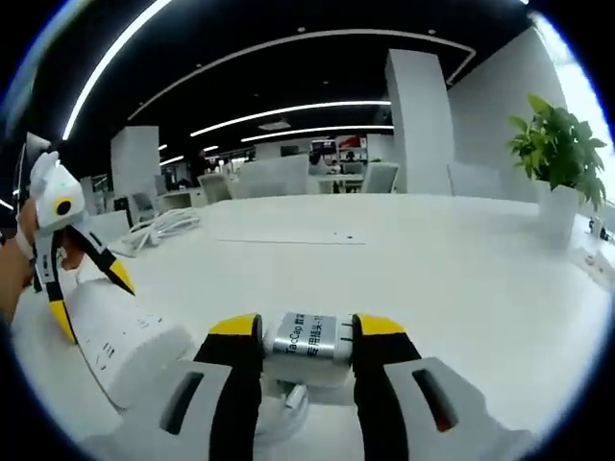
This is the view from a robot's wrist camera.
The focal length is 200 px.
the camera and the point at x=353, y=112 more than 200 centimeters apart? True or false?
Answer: True
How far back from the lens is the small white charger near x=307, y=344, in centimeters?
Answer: 8.7
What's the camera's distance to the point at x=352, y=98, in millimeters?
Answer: 3613
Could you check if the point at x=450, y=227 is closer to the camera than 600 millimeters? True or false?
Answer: True
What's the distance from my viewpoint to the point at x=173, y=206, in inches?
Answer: 103.7
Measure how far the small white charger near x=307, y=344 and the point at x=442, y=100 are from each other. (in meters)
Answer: 2.870
